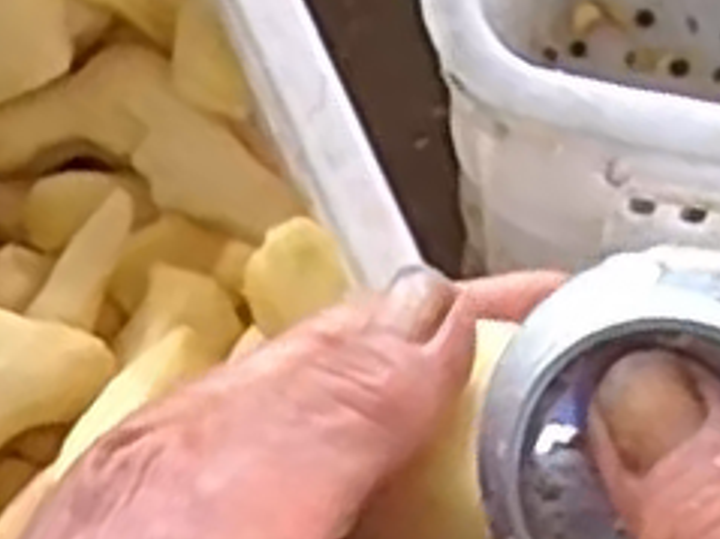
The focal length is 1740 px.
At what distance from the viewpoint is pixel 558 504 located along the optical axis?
25.8 centimetres

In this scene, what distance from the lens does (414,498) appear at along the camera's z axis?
29.0 cm

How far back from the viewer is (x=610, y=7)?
2.491 feet

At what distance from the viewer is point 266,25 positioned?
47.6 cm

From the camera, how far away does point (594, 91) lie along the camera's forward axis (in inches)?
18.05

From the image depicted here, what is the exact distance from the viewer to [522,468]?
25.6 cm

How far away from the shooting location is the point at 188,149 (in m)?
0.599

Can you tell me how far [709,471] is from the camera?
234 millimetres

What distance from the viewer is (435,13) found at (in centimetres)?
46.8
